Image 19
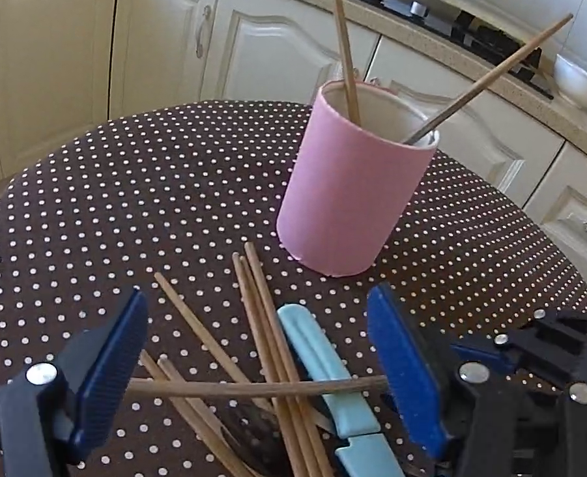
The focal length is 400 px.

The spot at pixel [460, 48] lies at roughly 661 millimeters from the camera.
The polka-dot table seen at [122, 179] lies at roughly 285 millimeters from the camera.
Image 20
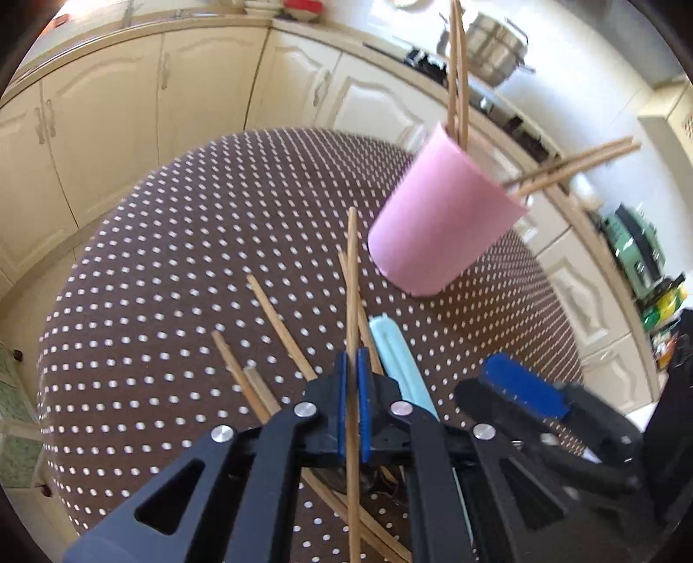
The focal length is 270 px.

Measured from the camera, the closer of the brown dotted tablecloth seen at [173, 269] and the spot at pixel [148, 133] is the brown dotted tablecloth seen at [173, 269].
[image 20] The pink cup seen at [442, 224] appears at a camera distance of 147 millimeters.
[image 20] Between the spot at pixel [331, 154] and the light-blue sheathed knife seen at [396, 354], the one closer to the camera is the light-blue sheathed knife seen at [396, 354].
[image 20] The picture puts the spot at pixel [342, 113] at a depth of 718 millimeters.
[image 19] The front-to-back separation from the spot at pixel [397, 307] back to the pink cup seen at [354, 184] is 125 millimeters.
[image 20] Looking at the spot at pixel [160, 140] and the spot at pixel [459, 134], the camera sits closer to the spot at pixel [459, 134].
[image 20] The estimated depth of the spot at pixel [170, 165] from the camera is 177 millimeters.
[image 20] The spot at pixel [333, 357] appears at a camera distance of 155 millimeters.
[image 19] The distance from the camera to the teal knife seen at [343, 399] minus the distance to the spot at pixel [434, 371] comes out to 123 millimeters.
